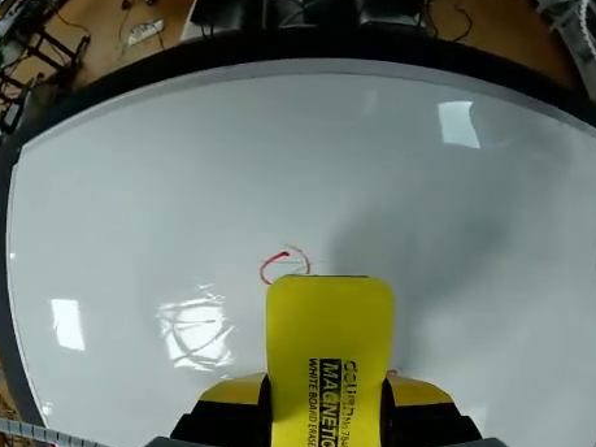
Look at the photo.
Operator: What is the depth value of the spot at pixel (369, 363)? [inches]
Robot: 3.3 in
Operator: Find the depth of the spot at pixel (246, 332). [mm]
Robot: 172 mm
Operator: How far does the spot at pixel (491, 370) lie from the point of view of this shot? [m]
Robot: 0.154 m
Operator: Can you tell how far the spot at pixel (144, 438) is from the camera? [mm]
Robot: 169 mm
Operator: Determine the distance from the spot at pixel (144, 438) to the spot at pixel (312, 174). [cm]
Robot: 27.9 cm
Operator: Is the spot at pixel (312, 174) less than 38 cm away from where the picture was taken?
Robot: yes
